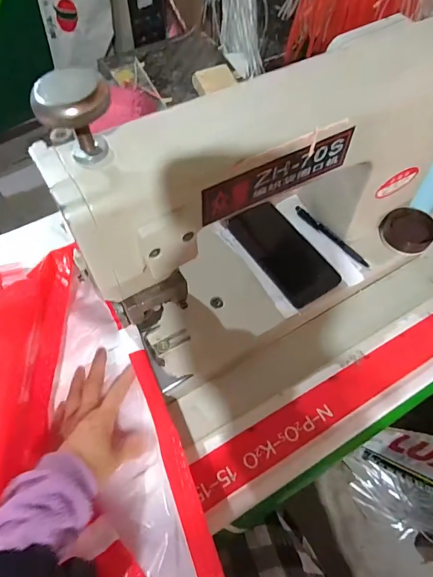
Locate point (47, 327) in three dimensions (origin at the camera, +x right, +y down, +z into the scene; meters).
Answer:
(-0.194, 0.046, 0.436)

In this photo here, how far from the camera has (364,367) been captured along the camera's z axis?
510mm

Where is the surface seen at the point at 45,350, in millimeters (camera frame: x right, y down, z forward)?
(-194, 71, 429)

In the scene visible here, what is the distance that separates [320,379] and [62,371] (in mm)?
328

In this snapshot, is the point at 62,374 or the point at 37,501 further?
the point at 62,374

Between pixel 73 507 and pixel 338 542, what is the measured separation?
0.88 meters

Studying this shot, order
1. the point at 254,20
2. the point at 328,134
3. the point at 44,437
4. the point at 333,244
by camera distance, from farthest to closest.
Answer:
1. the point at 254,20
2. the point at 333,244
3. the point at 44,437
4. the point at 328,134

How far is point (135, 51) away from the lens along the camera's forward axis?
1440 millimetres

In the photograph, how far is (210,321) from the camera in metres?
0.49

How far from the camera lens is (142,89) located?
130.4 centimetres

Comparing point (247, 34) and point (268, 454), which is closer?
point (268, 454)

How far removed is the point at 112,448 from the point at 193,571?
0.13 meters

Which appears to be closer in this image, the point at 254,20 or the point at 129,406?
the point at 129,406

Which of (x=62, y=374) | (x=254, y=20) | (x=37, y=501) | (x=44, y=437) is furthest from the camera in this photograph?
(x=254, y=20)

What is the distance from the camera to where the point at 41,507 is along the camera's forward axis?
0.992 feet

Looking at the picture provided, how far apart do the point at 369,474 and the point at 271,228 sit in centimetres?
78.8

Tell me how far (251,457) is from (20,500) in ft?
0.83

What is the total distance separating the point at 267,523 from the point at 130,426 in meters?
0.26

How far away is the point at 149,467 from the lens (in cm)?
39.9

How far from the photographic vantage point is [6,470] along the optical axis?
1.191 ft

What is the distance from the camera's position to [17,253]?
59.6 centimetres

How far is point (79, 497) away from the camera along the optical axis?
1.072ft

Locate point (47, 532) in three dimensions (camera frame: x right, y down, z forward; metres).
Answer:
(-0.131, 0.190, 0.287)
